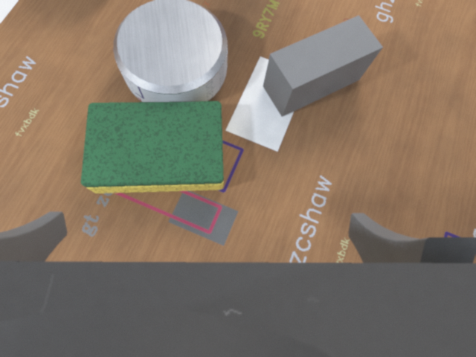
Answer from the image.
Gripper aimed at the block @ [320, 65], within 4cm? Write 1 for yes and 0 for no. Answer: 0
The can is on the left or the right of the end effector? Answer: left
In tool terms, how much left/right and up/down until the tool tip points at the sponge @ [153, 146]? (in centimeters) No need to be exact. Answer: Slide 5cm to the left and 0cm up.
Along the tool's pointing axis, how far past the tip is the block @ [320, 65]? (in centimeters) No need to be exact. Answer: 14cm forward.
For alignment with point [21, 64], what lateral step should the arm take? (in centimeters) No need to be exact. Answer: It comes to 17cm to the left.
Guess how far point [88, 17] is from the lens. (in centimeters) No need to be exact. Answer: 28cm or so.
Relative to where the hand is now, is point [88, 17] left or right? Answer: Going by the photo, left.
